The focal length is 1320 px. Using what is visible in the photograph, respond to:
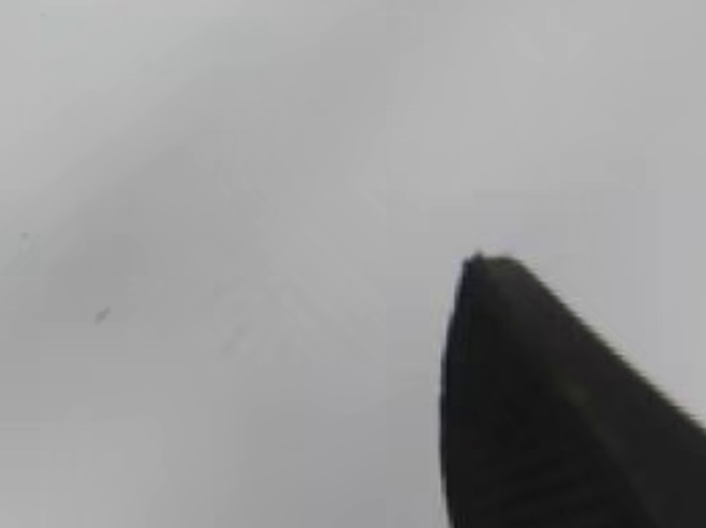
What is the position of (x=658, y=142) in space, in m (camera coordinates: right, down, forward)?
(0.080, -0.033, 0.358)

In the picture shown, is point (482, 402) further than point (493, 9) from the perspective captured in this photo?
No

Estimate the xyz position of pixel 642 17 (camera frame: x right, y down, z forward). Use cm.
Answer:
(7.7, -6.6, 35.9)

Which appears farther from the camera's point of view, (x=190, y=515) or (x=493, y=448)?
(x=190, y=515)

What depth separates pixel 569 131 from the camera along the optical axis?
1.156 ft

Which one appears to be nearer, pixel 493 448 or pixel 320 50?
pixel 493 448

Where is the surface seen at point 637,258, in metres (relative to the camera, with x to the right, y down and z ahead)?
(0.073, -0.002, 0.355)

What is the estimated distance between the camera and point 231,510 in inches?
12.89

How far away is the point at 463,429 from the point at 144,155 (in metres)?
0.219

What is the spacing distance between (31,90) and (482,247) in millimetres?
121

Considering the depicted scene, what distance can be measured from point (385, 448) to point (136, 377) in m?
0.064

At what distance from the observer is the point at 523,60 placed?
35.0 centimetres

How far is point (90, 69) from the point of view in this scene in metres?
0.323

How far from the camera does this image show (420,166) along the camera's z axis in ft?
1.123

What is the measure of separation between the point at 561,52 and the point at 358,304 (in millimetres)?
86

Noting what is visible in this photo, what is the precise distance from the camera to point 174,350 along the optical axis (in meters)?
0.325

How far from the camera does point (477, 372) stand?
0.113 meters

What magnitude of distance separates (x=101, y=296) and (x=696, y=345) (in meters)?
0.153

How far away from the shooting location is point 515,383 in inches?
4.08

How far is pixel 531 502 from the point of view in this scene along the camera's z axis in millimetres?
102
